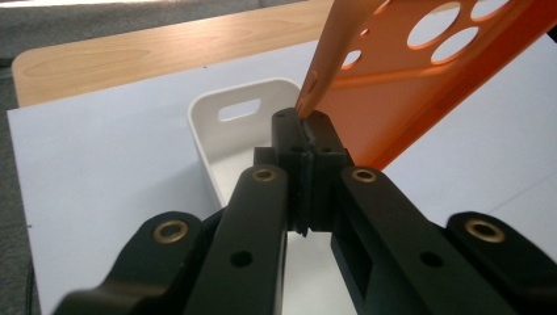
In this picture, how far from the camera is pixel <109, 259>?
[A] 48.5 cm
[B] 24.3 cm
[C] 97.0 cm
B
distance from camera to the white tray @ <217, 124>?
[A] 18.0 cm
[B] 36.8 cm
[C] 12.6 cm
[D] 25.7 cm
D
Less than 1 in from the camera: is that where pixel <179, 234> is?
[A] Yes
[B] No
B
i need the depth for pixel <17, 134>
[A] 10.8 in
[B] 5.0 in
A
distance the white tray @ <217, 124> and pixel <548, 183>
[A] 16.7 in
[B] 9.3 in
A
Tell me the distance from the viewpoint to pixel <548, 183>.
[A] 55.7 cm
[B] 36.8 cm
B
